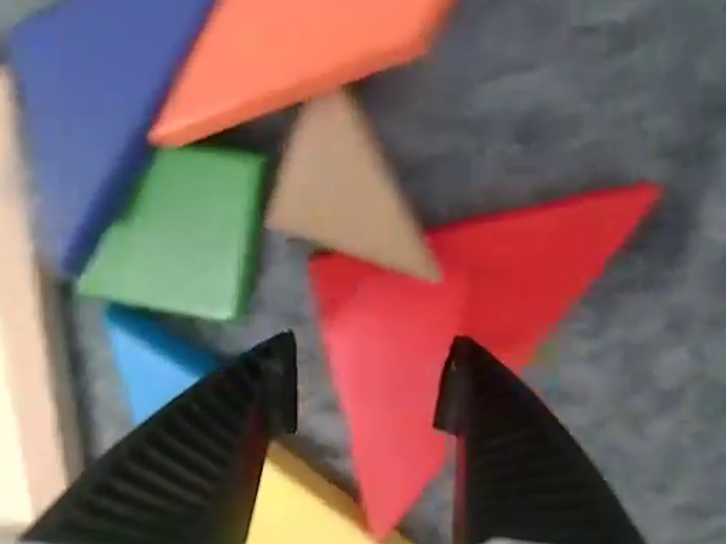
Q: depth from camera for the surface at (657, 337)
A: around 5.4in
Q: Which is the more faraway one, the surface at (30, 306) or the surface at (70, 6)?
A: the surface at (30, 306)
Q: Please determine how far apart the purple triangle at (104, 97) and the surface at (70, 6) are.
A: around 0.7in
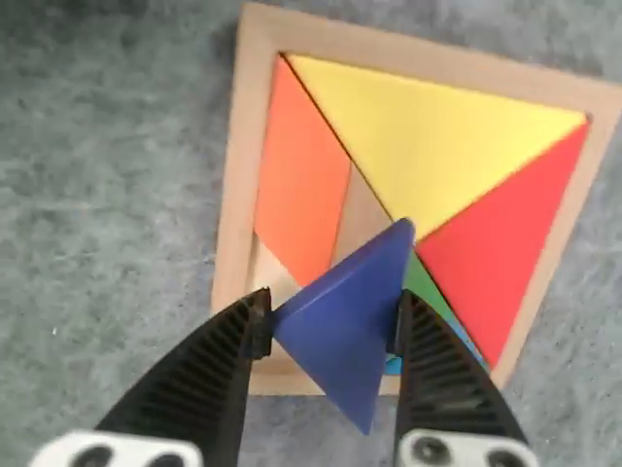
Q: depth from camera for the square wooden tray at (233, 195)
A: around 5.0in
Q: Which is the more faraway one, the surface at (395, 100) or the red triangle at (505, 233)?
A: the red triangle at (505, 233)
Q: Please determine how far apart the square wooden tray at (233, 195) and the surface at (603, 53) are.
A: around 5.1in
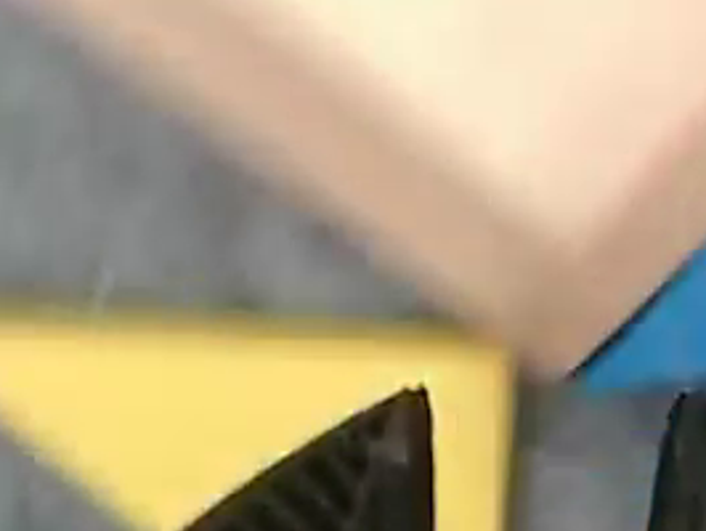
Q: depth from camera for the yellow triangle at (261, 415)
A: around 5.9in
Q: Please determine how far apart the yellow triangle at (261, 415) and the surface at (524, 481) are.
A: around 1.4in
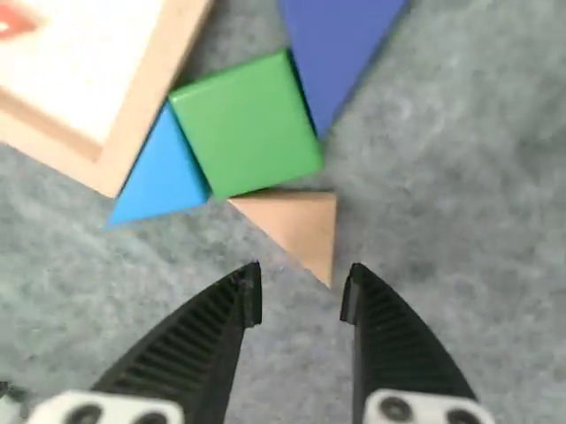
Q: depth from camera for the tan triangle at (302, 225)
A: around 5.1in
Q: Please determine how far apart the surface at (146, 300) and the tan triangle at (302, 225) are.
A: around 2.9in
